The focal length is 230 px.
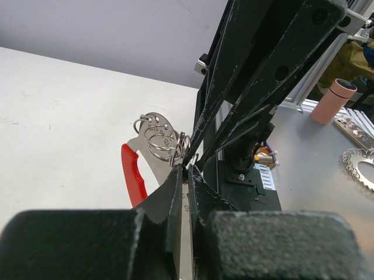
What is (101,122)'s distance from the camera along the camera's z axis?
0.536 m

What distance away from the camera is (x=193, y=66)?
73.5 cm

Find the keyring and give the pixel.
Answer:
(158, 140)

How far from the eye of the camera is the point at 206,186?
0.343 ft

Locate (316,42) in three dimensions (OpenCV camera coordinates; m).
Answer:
(0.071, -0.056, 0.126)

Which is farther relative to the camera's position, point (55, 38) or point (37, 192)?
point (55, 38)

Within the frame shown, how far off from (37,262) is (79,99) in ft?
2.019

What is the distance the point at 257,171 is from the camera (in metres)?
0.525

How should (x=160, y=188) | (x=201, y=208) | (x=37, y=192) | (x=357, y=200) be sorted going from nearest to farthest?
(x=201, y=208) → (x=160, y=188) → (x=37, y=192) → (x=357, y=200)

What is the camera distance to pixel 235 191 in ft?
1.562

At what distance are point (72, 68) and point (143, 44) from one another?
0.711ft

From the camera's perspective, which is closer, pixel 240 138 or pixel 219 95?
pixel 219 95

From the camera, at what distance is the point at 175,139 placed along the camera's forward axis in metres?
0.156

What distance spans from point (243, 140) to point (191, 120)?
16.8cm

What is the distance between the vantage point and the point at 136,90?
652 millimetres

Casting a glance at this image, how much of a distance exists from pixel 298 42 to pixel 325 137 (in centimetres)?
66.9

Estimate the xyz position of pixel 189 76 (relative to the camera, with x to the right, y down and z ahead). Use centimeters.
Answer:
(0.4, -22.2, 75.9)

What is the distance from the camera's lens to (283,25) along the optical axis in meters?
0.135
